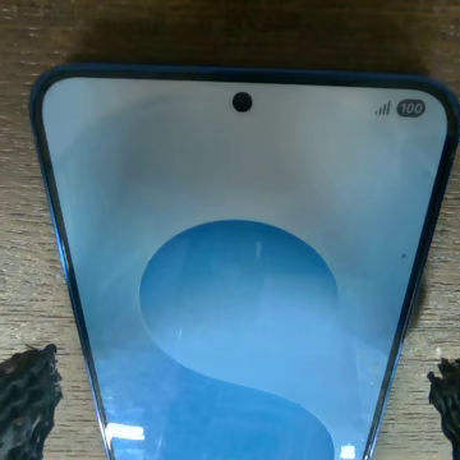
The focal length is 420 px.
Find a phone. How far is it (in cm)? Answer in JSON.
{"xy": [247, 183], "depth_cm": 8.0}
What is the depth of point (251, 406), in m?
0.108
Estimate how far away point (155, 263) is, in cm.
8.9
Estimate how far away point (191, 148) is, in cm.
7.7
